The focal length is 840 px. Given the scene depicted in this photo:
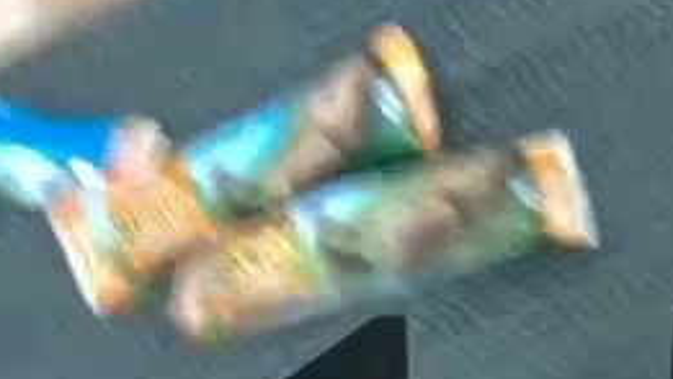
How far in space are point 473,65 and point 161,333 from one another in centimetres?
14.1

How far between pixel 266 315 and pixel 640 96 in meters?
0.14

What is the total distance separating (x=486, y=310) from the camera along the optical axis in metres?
0.26

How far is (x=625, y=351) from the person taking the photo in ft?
0.79

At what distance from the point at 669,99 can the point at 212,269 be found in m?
0.16

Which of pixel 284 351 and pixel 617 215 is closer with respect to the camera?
pixel 617 215

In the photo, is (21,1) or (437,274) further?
(21,1)

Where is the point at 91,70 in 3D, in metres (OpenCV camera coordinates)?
(-0.092, -0.045, 0.340)

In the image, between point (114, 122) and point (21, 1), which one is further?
point (21, 1)

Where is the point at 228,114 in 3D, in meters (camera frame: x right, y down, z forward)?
(-0.038, -0.027, 0.313)

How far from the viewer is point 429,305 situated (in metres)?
0.27

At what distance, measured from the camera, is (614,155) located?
259 mm

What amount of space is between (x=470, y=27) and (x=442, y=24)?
1.0 cm

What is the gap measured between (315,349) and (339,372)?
19.3 centimetres

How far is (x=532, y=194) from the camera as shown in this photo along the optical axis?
24.6 cm

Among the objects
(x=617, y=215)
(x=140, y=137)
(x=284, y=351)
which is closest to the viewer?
(x=617, y=215)

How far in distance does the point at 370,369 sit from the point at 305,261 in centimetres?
17.6

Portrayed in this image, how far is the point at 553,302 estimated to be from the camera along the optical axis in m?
0.25

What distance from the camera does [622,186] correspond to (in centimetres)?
25.5

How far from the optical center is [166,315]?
0.978 feet

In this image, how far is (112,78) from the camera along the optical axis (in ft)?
1.10

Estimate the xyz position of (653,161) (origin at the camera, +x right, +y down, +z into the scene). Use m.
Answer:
(0.101, -0.009, 0.254)

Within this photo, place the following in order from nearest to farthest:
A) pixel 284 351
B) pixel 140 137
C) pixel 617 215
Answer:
pixel 617 215
pixel 284 351
pixel 140 137
